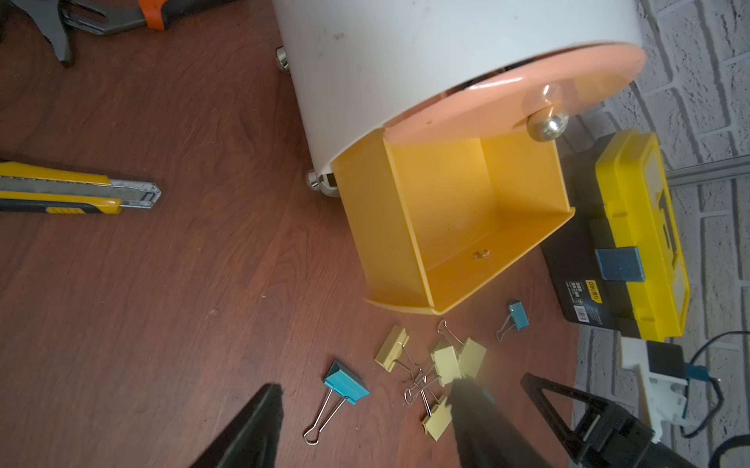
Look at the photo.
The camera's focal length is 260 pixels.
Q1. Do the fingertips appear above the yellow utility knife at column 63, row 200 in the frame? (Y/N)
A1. N

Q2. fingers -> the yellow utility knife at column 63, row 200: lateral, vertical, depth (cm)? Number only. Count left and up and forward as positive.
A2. 21.9, 2.7, 11.8

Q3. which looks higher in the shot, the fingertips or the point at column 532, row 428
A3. the fingertips

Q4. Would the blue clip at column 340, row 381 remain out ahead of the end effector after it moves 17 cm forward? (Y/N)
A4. N

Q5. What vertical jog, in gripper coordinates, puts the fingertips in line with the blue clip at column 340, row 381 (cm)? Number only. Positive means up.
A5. -17.9

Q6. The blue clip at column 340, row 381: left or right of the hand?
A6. left

